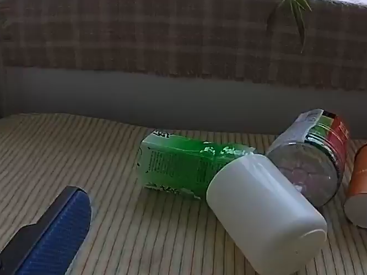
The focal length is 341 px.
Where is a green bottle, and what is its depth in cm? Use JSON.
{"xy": [179, 162], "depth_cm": 32.7}
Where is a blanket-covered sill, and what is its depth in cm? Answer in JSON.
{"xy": [253, 34], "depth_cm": 46.5}
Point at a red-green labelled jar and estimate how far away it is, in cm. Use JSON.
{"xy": [311, 155], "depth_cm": 31.2}
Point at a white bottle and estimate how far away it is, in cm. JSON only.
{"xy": [265, 215], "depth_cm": 25.1}
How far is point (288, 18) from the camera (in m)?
0.456
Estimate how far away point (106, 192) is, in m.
0.338
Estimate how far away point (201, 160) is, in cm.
32.3
